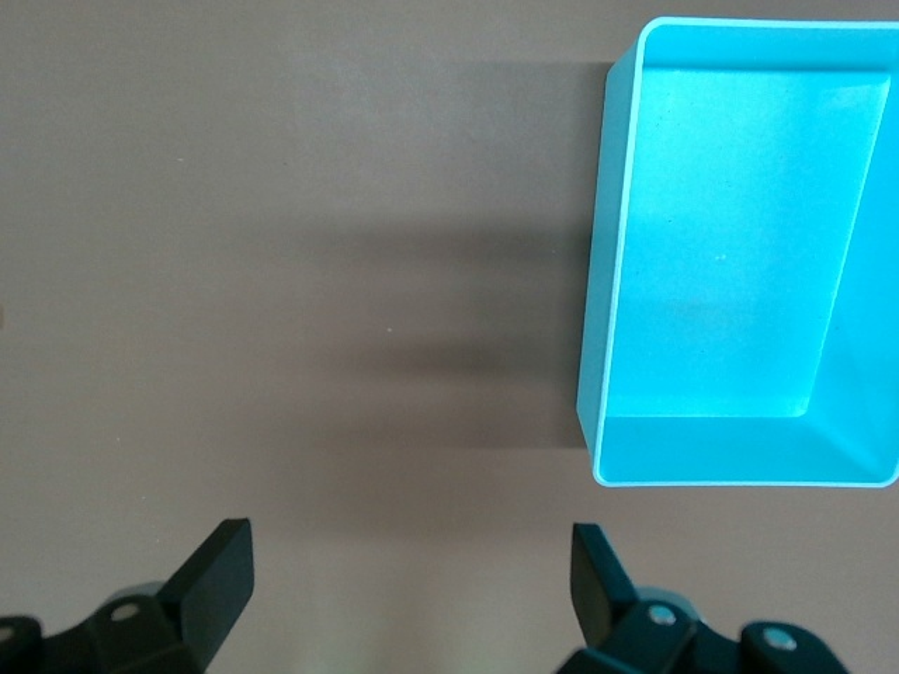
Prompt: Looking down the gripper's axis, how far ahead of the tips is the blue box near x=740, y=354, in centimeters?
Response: 33.2

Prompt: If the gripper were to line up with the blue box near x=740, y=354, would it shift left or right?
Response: right

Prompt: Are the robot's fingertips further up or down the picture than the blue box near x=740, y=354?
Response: down

